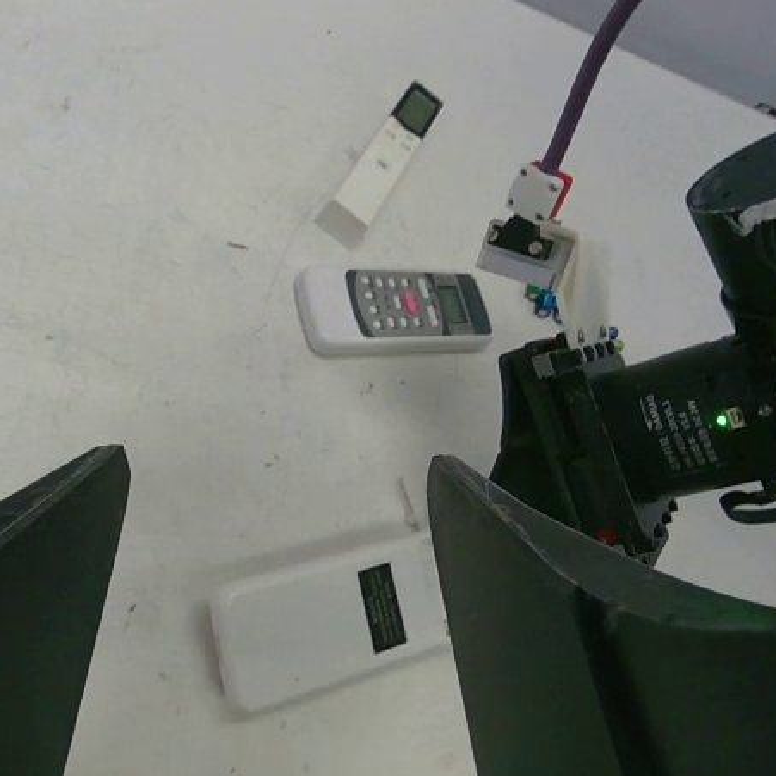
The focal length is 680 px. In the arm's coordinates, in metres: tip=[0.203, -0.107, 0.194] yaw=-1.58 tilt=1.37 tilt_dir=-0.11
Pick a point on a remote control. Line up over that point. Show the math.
Remote control: at (357, 312)
Spot straight below the gripper: (110, 590)
Offset right in the picture ≈ 0.115 m
Offset up in the picture ≈ 0.165 m
Picture right, in the arm's axes = (cos(yaw), sin(yaw)) = (cos(-1.58), sin(-1.58)) = (-0.009, -1.000)
Picture up, in the arm's axes = (-sin(yaw), cos(yaw)) = (1.000, -0.009)
Move = offset right * picture right + offset up * picture up = 0.115 * (-0.009, -1.000) + 0.165 * (1.000, -0.009) = (0.164, -0.116) m
Target = tip + move = (0.203, -0.107) + (0.164, -0.116) = (0.367, -0.223) m
Distance to move = sqrt(0.164^2 + (-0.116)^2) = 0.201 m
Already lined up (within 0.02 m)? 0.201 >= 0.02, so no
